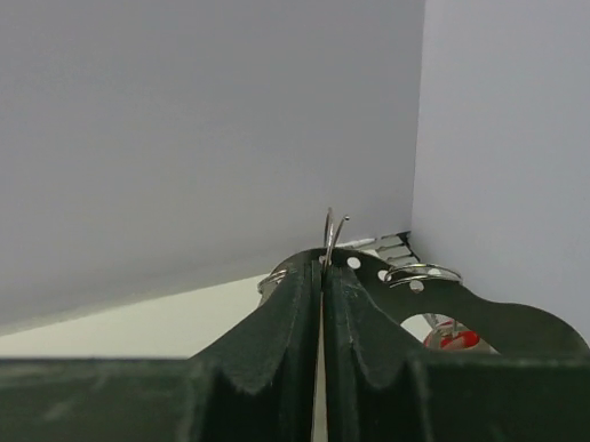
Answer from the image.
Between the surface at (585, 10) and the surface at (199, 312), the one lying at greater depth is the surface at (199, 312).
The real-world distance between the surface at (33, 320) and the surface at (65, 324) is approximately 5.2 cm.
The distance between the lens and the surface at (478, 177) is 56.8 cm.
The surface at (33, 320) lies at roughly 66.8 cm from the camera.
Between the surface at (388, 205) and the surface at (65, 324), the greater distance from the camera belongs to the surface at (388, 205).
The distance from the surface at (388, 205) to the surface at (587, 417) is 73.3 cm.
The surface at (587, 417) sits 3.2 cm from the camera.
